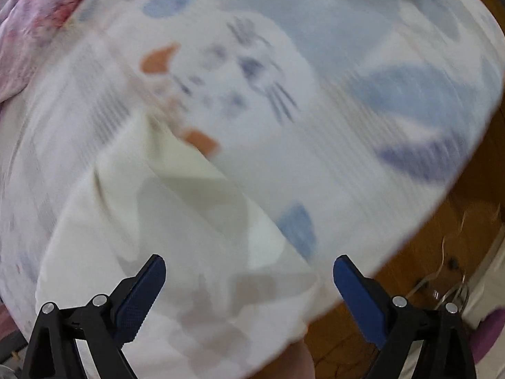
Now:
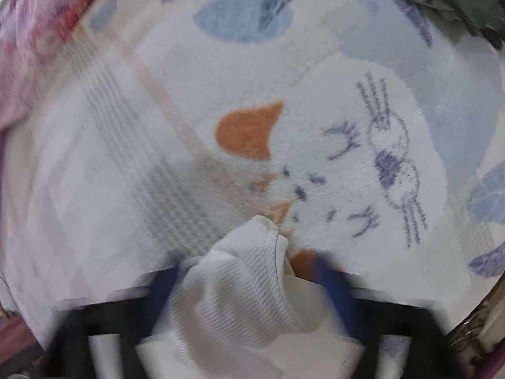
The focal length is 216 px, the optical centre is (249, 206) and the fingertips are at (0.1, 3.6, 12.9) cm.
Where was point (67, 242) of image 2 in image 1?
[41, 174]
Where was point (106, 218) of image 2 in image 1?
[72, 138]
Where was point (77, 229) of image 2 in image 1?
[50, 159]
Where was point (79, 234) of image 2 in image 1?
[50, 161]
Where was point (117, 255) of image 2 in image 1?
[74, 164]
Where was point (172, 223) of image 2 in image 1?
[111, 125]
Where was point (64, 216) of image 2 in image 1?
[43, 152]
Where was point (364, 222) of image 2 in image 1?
[237, 107]
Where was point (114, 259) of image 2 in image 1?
[72, 169]
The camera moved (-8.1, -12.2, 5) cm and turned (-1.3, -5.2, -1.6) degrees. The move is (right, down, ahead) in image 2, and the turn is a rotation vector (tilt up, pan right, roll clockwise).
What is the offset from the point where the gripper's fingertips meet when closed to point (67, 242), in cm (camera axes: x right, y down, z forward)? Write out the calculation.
Same point in image 1: (41, 174)
Lens distortion: too large to triangulate
Depth by eye ≈ 21.1 cm
Right of the camera ≈ -24.6 cm
Down from the camera ≈ 4.8 cm
From the fingertips = (right, down, depth) - fingertips = (-24.6, 4.8, 21.1) - (0.1, 3.6, 12.9) = (-24.7, 1.2, 8.2) cm
Between the fingers? no
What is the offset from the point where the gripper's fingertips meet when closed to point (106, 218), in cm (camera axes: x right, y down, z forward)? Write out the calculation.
Same point in image 1: (72, 138)
Lens distortion: too large to triangulate
Depth by eye ≈ 18.7 cm
Right of the camera ≈ -14.8 cm
Down from the camera ≈ 1.2 cm
From the fingertips = (right, down, depth) - fingertips = (-14.8, 1.2, 18.7) - (0.1, 3.6, 12.9) = (-14.9, -2.4, 5.8) cm
Between the fingers? no
